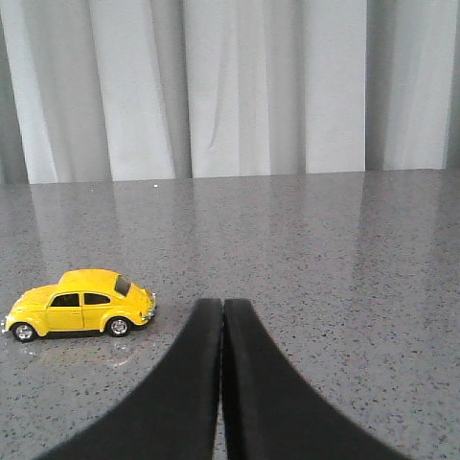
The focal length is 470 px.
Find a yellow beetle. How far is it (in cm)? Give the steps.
Pixel: (92, 299)
Edge pixels: (12, 307), (154, 300)
Apparent size = sqrt((154 - 12)**2 + (307 - 300)**2) = 142 px
Real size ~ 10.3 cm
Depth = focal length * real size / apparent size = 470 * 10.3 / 142 = 34.1 cm
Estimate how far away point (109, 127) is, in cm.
72.7
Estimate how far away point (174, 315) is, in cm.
37.5
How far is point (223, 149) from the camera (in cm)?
73.9
